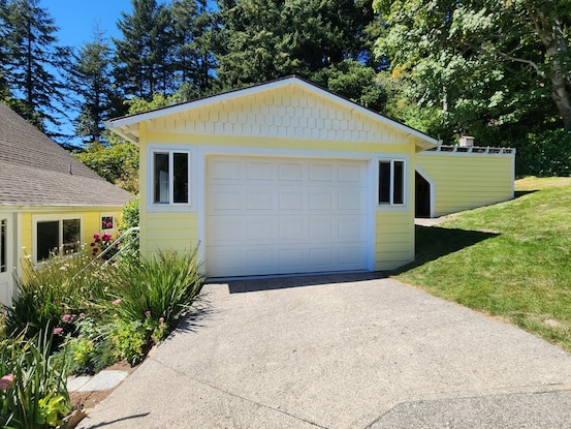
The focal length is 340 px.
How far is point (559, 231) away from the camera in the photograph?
7439 mm

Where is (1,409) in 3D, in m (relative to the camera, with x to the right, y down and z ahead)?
(-1.99, 1.37, 2.48)

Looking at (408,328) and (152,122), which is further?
(152,122)

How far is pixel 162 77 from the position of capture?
111 ft

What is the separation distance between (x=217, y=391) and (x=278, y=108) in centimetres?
541

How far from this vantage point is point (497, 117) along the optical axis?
61.3 feet

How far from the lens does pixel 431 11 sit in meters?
14.3

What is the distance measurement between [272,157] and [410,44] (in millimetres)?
12628

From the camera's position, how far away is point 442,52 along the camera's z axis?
15.3 metres

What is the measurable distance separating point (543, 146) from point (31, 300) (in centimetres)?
2072

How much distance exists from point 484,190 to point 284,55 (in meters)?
17.1

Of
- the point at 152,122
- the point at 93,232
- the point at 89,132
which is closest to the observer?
the point at 152,122

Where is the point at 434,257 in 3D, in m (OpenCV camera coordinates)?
(3.40, 0.99, 7.57)

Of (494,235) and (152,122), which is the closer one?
(152,122)

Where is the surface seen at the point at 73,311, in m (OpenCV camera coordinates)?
(-3.32, 1.53, 5.48)

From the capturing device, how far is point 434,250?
8.11 meters

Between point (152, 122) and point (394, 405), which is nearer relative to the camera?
point (394, 405)

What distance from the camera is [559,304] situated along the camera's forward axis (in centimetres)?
439

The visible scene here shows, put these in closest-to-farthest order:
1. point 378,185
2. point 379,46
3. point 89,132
point 378,185
point 379,46
point 89,132

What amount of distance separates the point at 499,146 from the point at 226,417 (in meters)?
21.3

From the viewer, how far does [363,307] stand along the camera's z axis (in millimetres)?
5109

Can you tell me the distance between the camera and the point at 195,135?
6.51m

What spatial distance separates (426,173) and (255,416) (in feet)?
41.4
